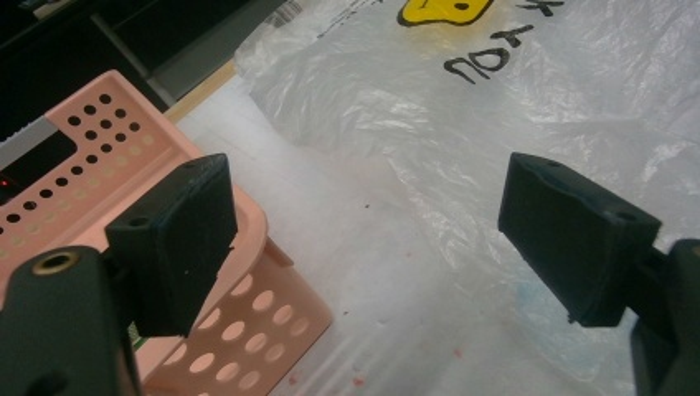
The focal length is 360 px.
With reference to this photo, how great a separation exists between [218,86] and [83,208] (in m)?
0.203

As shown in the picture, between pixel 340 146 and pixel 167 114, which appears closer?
pixel 340 146

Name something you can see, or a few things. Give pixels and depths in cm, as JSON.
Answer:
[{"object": "pink basket", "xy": [250, 330], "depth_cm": 13.6}]

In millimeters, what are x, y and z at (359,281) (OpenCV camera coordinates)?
(4, 43, 188)

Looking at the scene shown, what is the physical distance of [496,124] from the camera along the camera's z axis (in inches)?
8.69

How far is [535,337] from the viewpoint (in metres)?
0.144

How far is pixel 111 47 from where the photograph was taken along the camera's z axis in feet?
4.261

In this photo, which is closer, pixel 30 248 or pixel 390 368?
pixel 390 368

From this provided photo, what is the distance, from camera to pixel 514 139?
20.9cm

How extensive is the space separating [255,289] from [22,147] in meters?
0.284

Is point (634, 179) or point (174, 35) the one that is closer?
point (634, 179)

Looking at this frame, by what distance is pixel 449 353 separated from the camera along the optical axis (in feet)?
0.497

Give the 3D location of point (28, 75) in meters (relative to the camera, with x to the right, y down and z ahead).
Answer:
(-1.139, -0.439, 1.261)

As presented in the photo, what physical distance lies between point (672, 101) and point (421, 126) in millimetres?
133

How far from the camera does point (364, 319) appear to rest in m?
0.175

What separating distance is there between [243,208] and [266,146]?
182mm

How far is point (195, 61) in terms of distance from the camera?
1533 mm

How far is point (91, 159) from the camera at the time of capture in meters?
0.316
